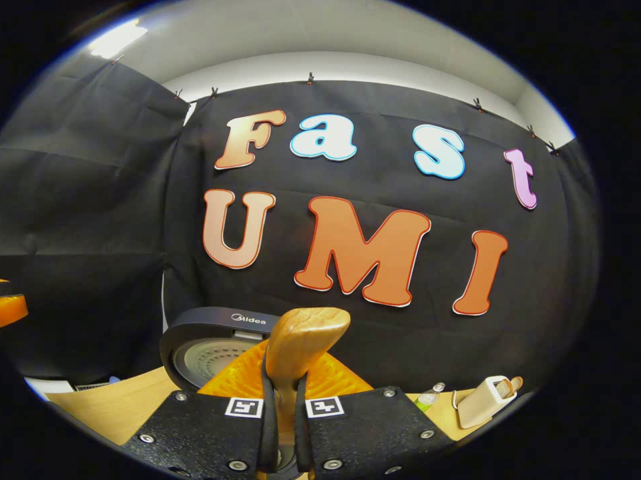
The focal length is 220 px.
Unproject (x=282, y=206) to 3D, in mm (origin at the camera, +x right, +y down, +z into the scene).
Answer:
(-121, -123, 670)

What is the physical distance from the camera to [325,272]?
62.8 cm

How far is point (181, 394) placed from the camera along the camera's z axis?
1.97 inches

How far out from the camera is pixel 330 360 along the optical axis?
10.4 centimetres

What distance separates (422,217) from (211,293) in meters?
0.83

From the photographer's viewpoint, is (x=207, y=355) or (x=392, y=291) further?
(x=392, y=291)

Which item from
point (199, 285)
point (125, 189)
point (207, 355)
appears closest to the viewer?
point (207, 355)

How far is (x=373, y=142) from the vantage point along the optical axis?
642mm

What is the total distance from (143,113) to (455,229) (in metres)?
1.33

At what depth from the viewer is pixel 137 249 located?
0.65m

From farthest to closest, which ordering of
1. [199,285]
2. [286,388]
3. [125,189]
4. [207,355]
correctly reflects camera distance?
[199,285], [125,189], [207,355], [286,388]

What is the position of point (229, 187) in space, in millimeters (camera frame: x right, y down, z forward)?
(-331, -225, 721)

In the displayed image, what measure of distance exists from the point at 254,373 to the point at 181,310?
3.397ft

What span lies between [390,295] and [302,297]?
0.27 meters

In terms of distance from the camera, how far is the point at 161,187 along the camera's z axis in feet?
2.50

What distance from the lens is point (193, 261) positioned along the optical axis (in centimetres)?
81.8

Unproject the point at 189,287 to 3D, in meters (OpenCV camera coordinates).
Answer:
(-0.600, 0.256, 0.839)

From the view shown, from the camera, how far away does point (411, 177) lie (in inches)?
23.90

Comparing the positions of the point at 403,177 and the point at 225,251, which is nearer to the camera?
the point at 403,177

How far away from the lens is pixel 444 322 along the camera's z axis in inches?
21.54

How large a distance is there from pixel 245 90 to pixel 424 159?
90.5cm

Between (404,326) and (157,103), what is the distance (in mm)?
1467
